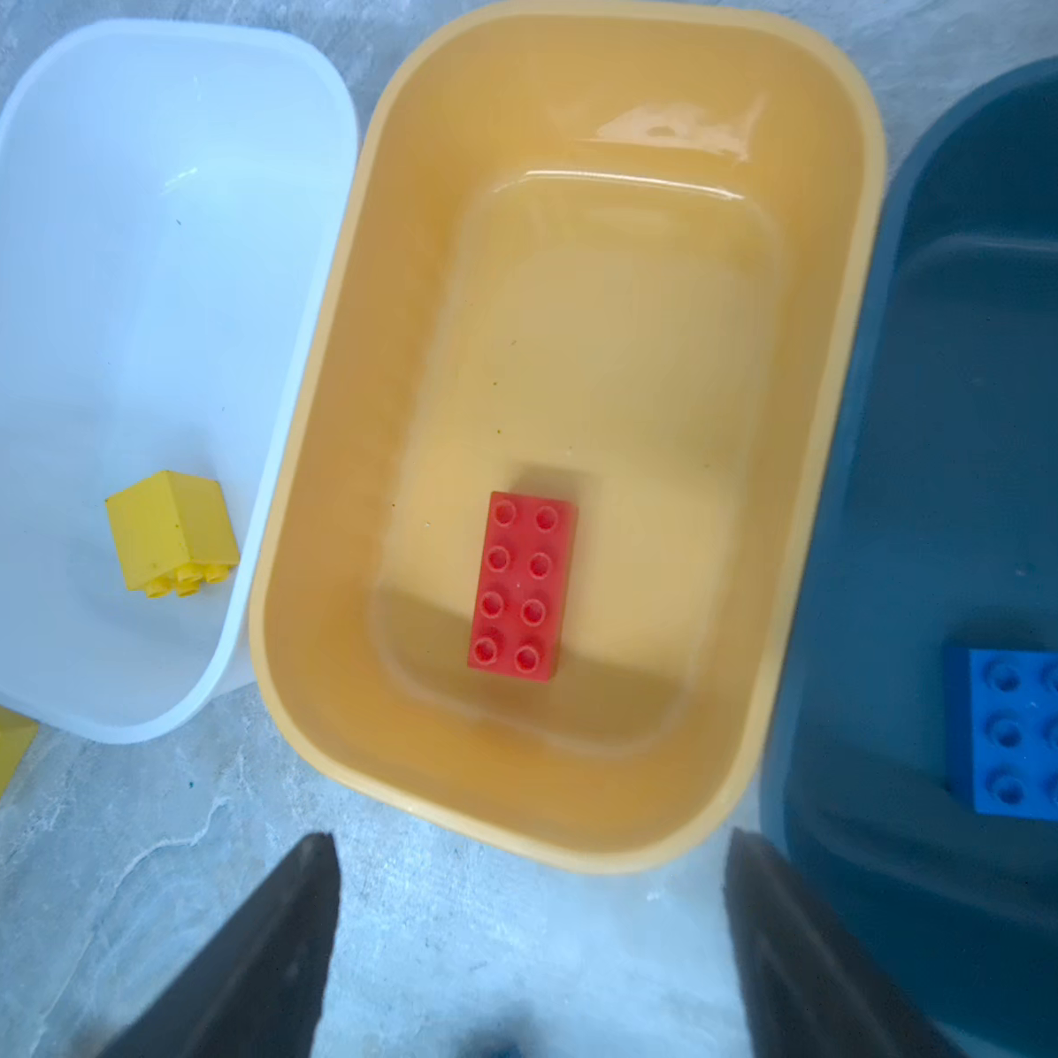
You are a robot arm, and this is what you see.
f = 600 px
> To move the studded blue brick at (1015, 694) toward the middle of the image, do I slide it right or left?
Left.
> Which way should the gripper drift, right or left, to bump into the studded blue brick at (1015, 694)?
Right.
